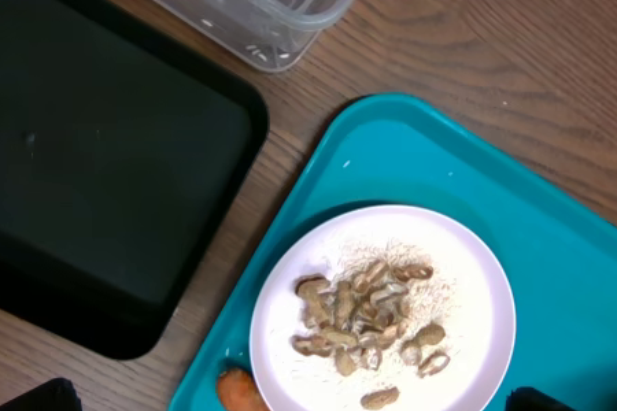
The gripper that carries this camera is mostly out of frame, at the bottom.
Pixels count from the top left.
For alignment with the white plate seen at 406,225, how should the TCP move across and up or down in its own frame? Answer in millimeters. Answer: Go 77 mm right and 48 mm down.
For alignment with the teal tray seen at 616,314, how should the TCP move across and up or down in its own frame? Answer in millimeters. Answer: It's 249 mm right and 124 mm down in the gripper's frame.
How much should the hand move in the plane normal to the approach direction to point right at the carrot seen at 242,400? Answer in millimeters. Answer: Aligning the claw with the carrot seen at 242,400 in the gripper's own frame takes 34 mm left and 150 mm down.
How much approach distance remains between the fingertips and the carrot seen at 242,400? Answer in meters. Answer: It's 0.150 m.
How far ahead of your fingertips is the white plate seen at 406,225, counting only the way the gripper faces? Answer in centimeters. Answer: Still 20.6 cm.
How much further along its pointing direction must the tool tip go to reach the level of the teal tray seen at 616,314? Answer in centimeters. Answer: The teal tray seen at 616,314: 21.2 cm.
